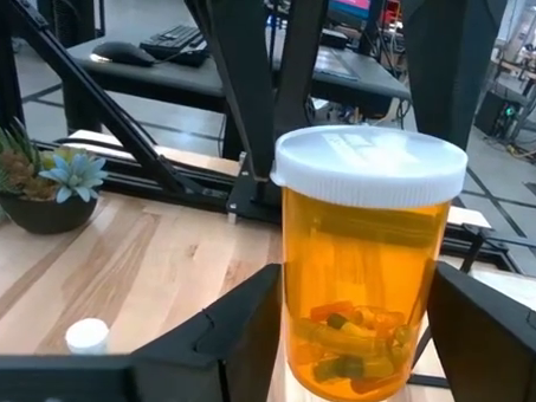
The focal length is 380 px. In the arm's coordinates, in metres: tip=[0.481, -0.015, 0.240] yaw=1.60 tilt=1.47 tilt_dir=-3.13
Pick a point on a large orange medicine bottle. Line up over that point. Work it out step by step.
Large orange medicine bottle: pixel (365, 278)
Where the gripper would land: (353, 279)
Gap right in the image: about -0.004 m
Gap up in the image: about -0.020 m
Image right, in the arm's axes = (cos(yaw), sin(yaw)) = (cos(1.60), sin(1.60)) = (-0.029, 1.000)
Image up, in the arm's axes = (-sin(yaw), cos(yaw)) = (-1.000, -0.029)
Move = gap right * image right + gap up * image up = -0.004 * (-0.029, 1.000) + (-0.020) * (-1.000, -0.029) = (0.020, -0.003) m
Goal = tip + move = (0.481, -0.015) + (0.020, -0.003) = (0.501, -0.018) m
Length of the move = sqrt(0.020^2 + (-0.003)^2) = 0.02022 m
Lined up to begin with (within 0.02 m)? 0.02022 >= 0.02, so no
